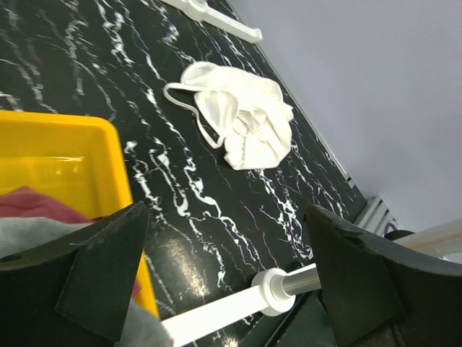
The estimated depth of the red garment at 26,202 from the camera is seven inches.
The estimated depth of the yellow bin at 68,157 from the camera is twelve inches.
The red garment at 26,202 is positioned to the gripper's left.
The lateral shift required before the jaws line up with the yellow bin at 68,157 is seven inches left.
